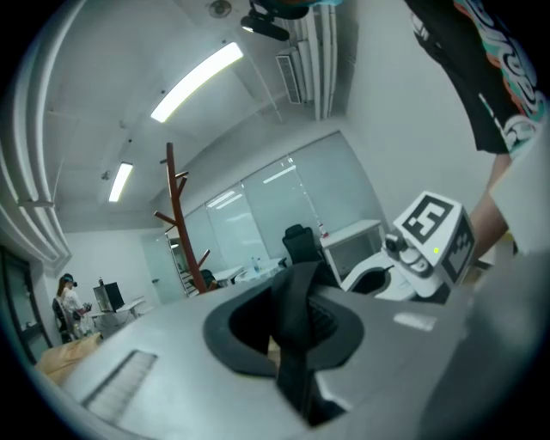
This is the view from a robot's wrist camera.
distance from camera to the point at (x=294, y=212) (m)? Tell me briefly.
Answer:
2.41 metres from the camera.
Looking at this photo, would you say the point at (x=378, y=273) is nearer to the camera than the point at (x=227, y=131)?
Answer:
yes
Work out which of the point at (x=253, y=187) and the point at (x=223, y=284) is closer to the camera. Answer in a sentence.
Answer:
It looks like the point at (x=223, y=284) is nearer.
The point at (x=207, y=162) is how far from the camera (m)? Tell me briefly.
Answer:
2.96 metres or so.
